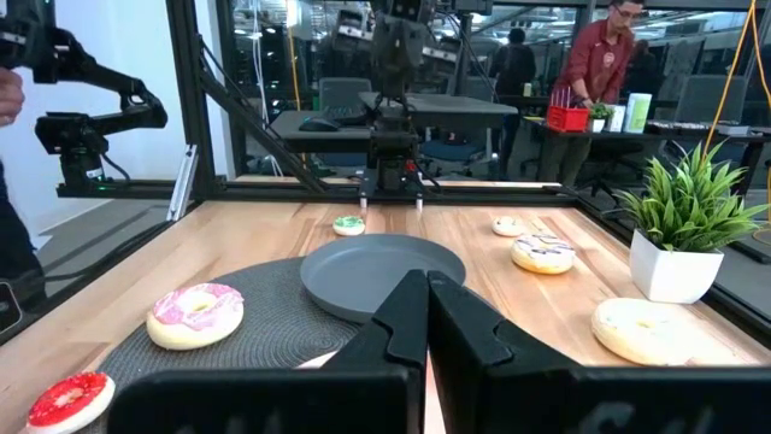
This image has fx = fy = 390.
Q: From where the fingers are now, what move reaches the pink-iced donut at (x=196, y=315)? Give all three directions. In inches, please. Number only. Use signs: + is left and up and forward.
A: [7.4, -6.0, 8.2]
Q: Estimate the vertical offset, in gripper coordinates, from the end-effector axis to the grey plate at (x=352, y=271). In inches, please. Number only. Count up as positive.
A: -7.0
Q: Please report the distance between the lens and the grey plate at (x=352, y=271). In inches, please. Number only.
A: 19.2
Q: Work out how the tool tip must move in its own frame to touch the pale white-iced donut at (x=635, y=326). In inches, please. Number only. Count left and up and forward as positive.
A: [-8.6, -6.6, 8.3]
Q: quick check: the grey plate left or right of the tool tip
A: left
